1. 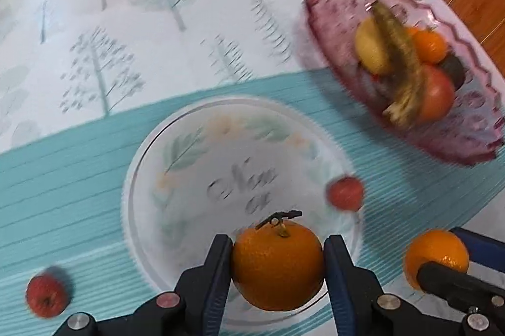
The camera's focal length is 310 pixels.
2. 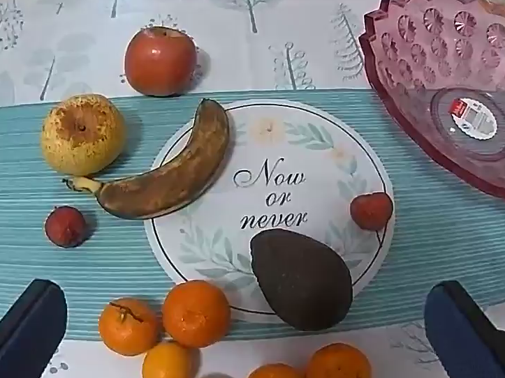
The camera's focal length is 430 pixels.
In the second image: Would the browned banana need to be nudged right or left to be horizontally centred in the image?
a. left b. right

b

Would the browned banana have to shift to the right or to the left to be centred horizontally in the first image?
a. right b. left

b

